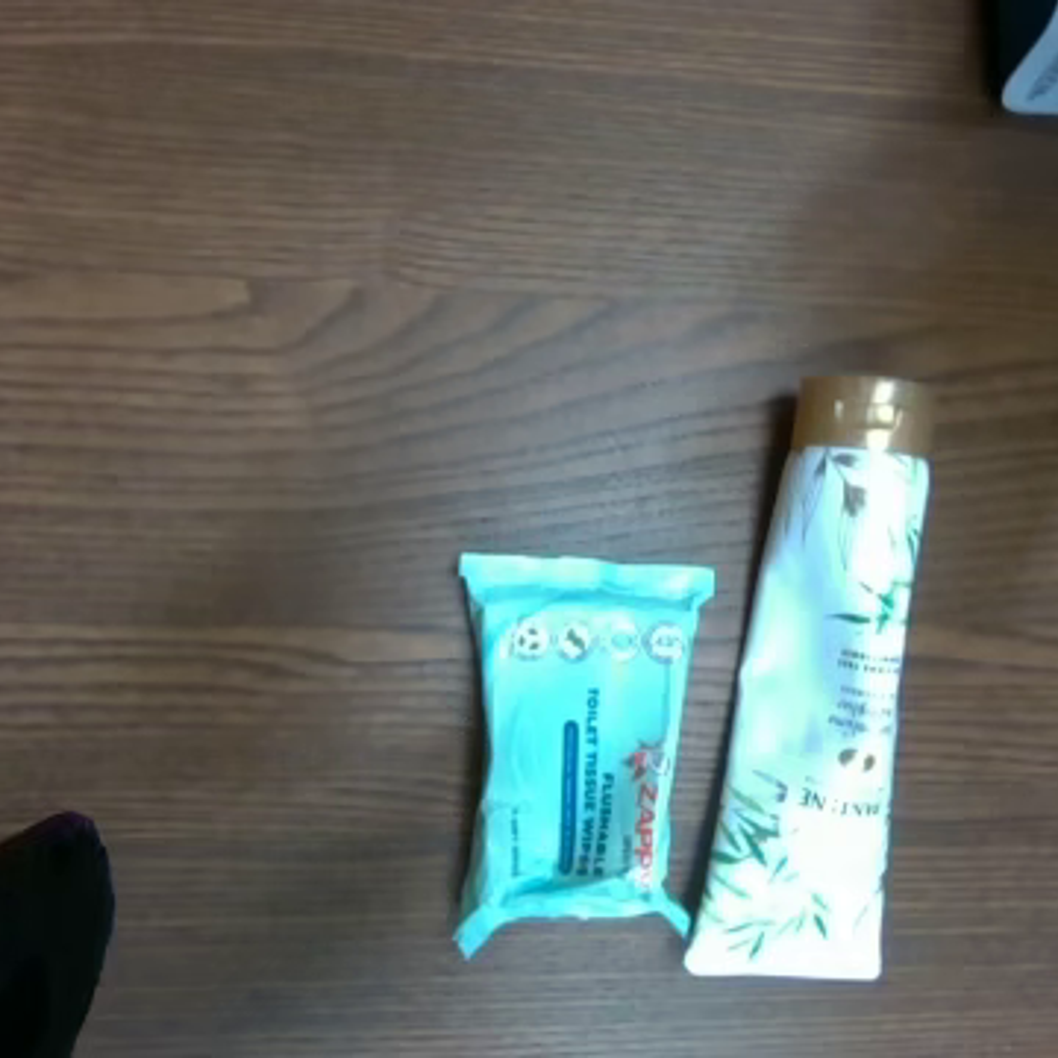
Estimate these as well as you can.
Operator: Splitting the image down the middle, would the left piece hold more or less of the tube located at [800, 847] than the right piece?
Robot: less
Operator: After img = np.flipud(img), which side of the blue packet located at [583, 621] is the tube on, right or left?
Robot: right
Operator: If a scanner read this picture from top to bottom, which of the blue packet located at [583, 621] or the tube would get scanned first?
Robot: the blue packet
